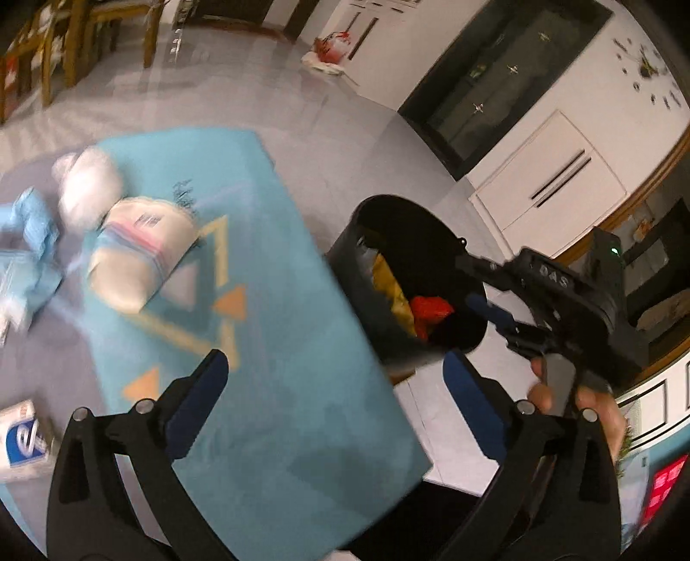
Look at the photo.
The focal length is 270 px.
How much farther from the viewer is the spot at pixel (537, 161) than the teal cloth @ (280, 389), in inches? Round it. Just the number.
36

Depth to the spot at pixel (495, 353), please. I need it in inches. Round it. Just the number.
34

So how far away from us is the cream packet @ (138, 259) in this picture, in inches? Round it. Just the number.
6

